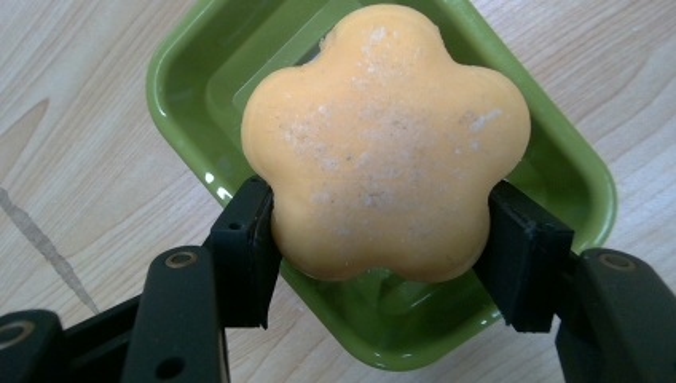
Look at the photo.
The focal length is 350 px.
State how much farther from the camera pixel (80, 166) is than the green dish at (200, 72).
0.047 m
Depth order question: does the orange flower-shaped soap at (386, 144) come after pixel (120, 75) going away from the camera?
No
Can you tell if pixel (117, 299) is closer to the camera than pixel (488, 150)?
No
nearer the camera? pixel (24, 201) or pixel (614, 252)
Pixel (614, 252)
